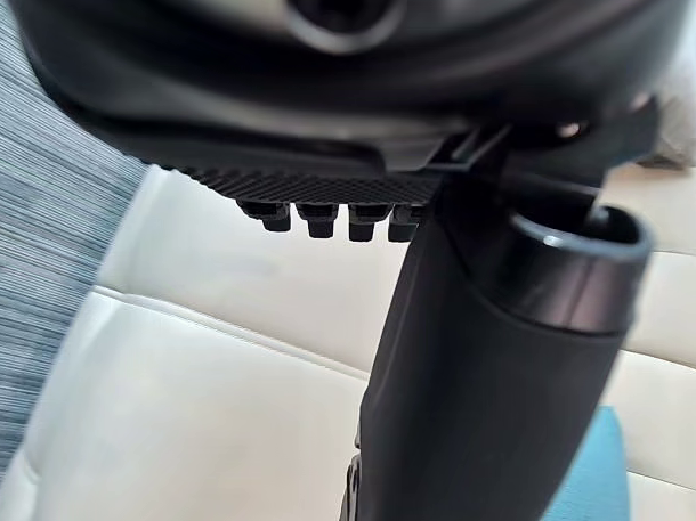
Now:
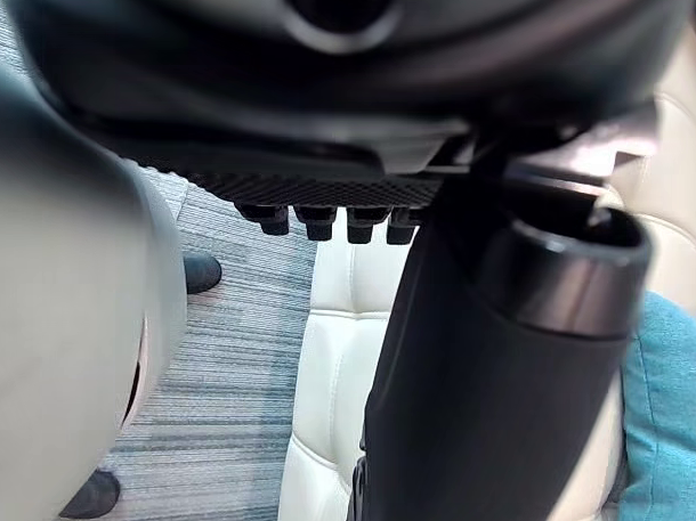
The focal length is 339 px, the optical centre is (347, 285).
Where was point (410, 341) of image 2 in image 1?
on the gripper
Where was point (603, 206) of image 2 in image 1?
on the gripper
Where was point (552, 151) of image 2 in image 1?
moved
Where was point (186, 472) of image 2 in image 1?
out of view
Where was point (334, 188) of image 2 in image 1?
on the gripper
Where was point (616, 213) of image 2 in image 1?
on the gripper
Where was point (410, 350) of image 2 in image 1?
on the gripper
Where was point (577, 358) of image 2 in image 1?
on the gripper
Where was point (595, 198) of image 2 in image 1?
on the gripper
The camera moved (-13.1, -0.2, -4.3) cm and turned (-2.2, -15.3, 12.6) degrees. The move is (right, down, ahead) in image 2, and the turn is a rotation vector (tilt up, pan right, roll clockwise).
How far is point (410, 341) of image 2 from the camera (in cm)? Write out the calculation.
Match in image 1: it moves with the camera, so can't triangulate
Depth by eye ≈ 5.8 cm
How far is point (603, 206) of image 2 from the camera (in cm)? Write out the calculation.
Match in image 1: it moves with the camera, so can't triangulate
Depth by eye ≈ 5.3 cm
